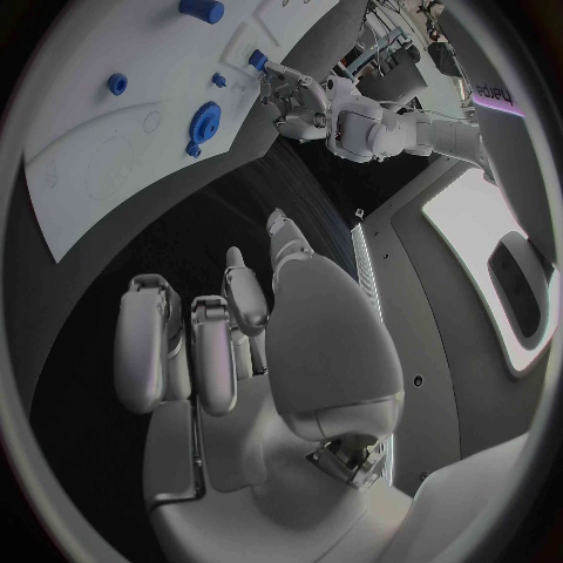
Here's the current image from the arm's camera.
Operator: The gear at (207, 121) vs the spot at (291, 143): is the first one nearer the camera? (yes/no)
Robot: yes
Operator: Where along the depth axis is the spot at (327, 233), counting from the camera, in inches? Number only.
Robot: 74.5
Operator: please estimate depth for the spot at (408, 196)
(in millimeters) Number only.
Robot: 1956
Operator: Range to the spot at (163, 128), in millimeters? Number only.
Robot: 131
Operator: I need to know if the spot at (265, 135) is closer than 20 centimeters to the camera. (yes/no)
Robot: no
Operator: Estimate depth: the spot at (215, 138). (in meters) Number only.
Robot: 0.258
